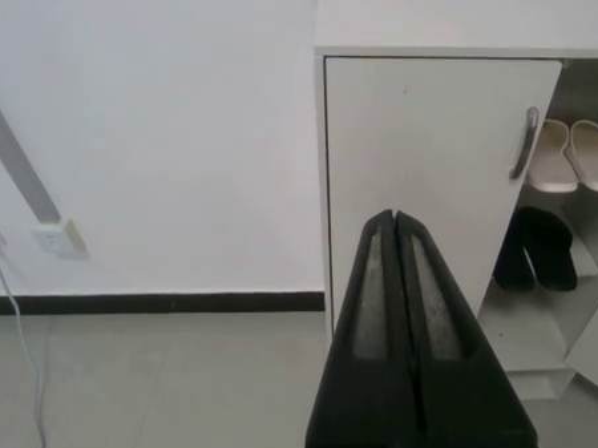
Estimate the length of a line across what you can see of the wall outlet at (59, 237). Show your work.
Actual span ≈ 7.7 cm
Edges: (39, 243), (77, 233)
Apparent span = √((77 − 39)² + (243 − 233)²) = 39 px
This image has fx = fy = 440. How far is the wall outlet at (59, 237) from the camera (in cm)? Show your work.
Depth = focal length × actual span / apparent span = 440 × 7.7 / 39 = 86.9 cm
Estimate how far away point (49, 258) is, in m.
0.907
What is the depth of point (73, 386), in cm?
91.1
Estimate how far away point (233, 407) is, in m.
0.885
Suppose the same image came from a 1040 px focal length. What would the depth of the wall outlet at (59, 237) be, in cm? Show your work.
Depth = focal length × actual span / apparent span = 1040 × 7.7 / 39 = 205.3 cm
